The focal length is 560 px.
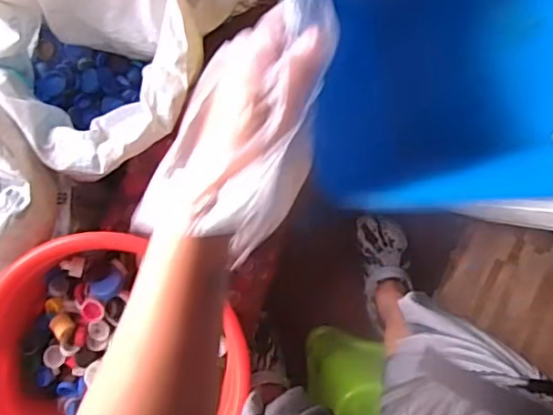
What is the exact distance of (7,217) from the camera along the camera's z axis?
2.416 ft

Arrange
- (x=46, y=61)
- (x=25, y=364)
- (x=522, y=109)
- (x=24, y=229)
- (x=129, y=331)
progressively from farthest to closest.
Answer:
1. (x=46, y=61)
2. (x=25, y=364)
3. (x=24, y=229)
4. (x=522, y=109)
5. (x=129, y=331)

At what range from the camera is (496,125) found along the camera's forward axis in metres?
0.381

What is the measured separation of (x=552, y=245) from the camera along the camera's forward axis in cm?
118.4

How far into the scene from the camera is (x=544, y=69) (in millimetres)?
365

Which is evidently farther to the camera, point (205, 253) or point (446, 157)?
point (446, 157)

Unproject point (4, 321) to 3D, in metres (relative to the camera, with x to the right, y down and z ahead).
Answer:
(-0.390, 0.164, 0.783)

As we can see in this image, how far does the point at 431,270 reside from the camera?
3.875 ft

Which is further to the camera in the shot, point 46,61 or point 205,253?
point 46,61

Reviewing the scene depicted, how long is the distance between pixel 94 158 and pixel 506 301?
0.867 metres

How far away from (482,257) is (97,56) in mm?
857

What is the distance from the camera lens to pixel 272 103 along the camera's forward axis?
301 millimetres

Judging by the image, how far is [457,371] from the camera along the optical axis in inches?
19.63

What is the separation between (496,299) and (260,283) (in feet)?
1.705

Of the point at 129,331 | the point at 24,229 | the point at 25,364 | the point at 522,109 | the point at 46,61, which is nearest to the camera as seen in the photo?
the point at 129,331

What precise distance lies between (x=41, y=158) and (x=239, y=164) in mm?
575

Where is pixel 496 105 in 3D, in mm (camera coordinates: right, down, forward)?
(142, -68, 378)

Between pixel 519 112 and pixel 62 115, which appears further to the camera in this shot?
pixel 62 115

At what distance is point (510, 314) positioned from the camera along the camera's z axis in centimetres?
119.5

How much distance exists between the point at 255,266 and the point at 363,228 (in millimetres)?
277

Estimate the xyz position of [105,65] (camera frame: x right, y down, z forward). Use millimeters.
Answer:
(-320, -266, 1003)

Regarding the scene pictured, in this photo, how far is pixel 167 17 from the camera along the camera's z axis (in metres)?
0.793

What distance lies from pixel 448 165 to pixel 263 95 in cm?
15.4
